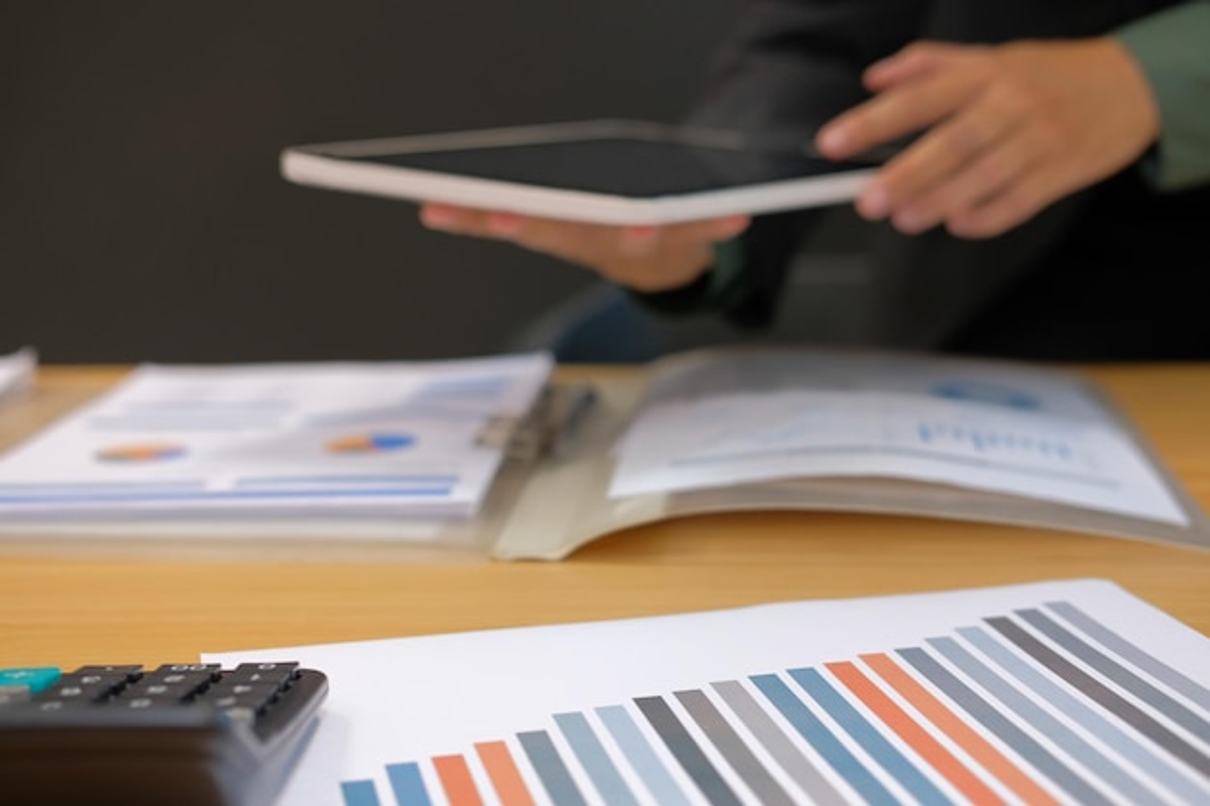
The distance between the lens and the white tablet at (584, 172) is 36.7 inches.
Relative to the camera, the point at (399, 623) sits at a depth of 31.3 inches.
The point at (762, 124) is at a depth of 46.6 inches.
